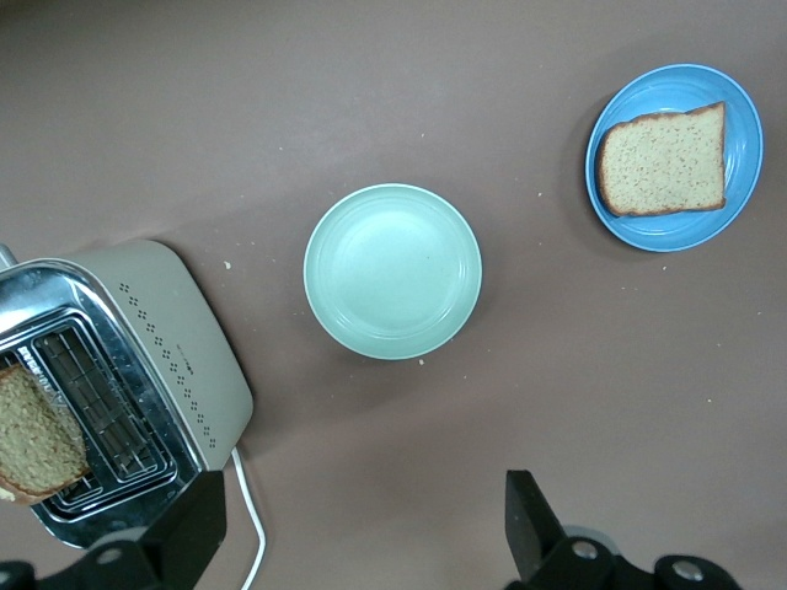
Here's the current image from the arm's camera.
> For 'the gripper does not have the toaster on its ___ side' to be inaccurate in the camera view, which word goes in the blank, left or right?
left
> With the least rotation, the arm should get the toaster off the edge of the image. Should the camera yaw left or right?
right
